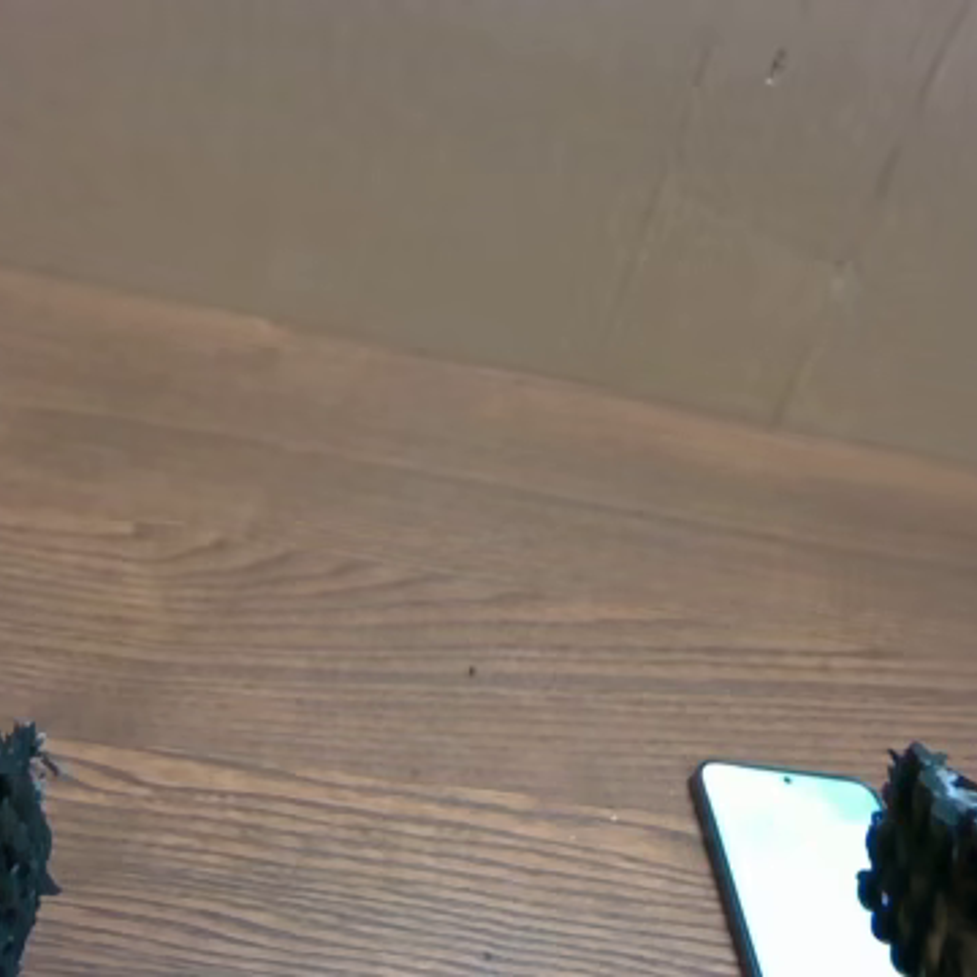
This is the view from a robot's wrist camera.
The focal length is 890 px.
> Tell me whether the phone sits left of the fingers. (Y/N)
N
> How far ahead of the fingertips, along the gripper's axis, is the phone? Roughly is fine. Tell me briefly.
0.16 metres along the approach axis.
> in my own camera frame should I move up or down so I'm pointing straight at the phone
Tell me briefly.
Down, as the camera sees it.
